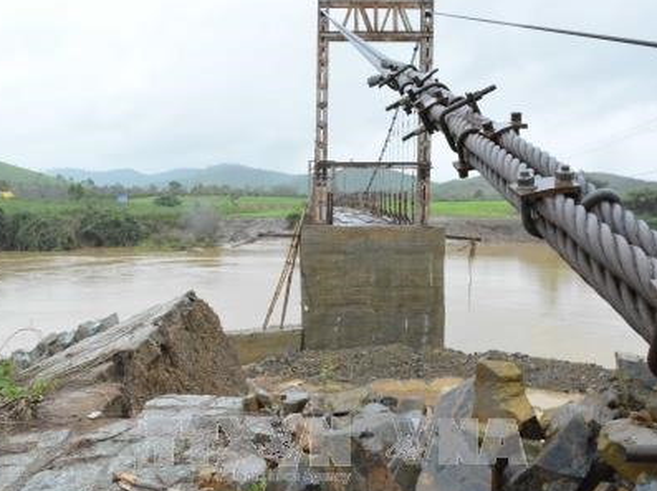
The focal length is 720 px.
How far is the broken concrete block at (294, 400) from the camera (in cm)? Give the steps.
Edge pixels: (282, 400), (309, 400)
Real size ~ 10.9 cm
Size in pixels = 309 - 282 = 27 px
Depth = focal length * real size / size in pixels = 720 * 10.9 / 27 = 290.7 cm
